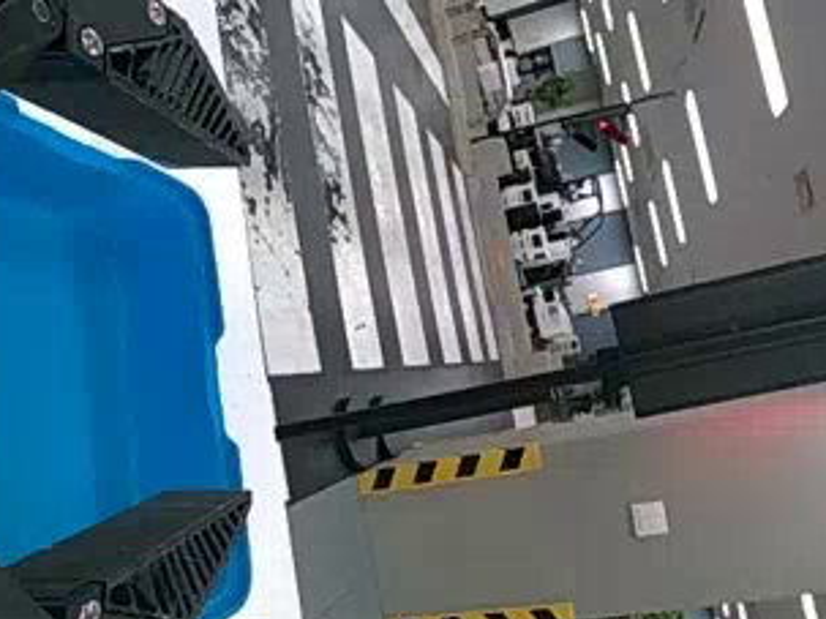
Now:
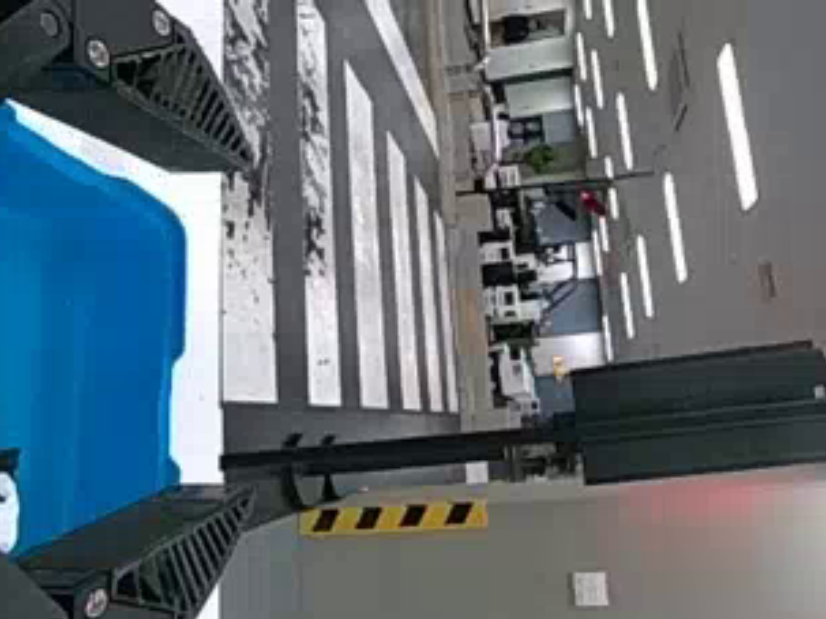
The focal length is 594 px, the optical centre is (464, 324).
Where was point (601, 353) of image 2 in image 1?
[635, 285]
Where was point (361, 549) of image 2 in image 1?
[421, 503]
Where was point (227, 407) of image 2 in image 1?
[274, 381]
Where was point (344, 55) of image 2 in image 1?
[340, 12]
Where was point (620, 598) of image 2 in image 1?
[678, 524]
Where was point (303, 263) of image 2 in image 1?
[328, 231]
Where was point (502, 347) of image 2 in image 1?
[535, 291]
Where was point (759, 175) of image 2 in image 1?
[787, 78]
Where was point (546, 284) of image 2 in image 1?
[573, 222]
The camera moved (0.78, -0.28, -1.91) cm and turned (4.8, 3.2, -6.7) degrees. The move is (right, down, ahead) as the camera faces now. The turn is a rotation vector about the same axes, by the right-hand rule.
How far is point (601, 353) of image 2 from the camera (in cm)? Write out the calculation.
Match in image 1: (635, 285)
Lens distortion: small
With the camera's turn undone = (635, 285) rotated by (-4.8, -3.2, 6.7) degrees = (600, 353)
Parallax in x = 600 - 601 = -1 px, too small to triangulate
Estimated depth ≈ 1032.9 cm
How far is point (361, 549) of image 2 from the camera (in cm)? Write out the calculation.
Match in image 1: (421, 503)
Lens distortion: small
With the camera's turn undone = (421, 503) rotated by (-4.8, -3.2, 6.7) degrees = (361, 552)
Parallax in y = 552 - 549 = 3 px, too small to triangulate
Estimated depth ≈ 243.1 cm
